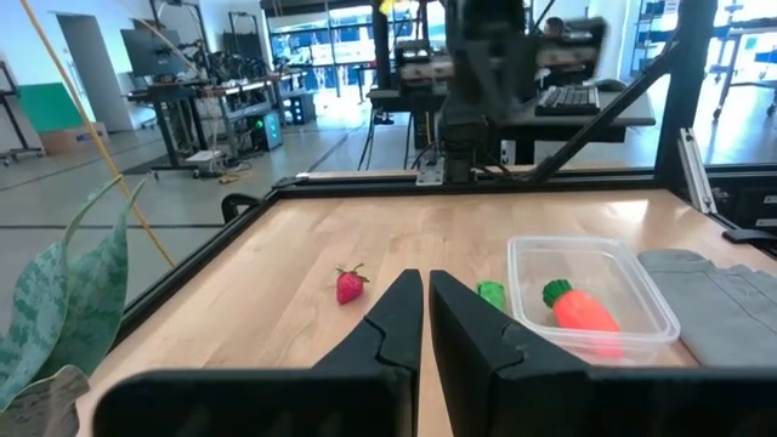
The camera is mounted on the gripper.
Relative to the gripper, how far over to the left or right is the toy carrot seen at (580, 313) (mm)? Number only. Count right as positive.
+158

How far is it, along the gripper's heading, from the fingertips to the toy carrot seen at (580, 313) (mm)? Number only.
204

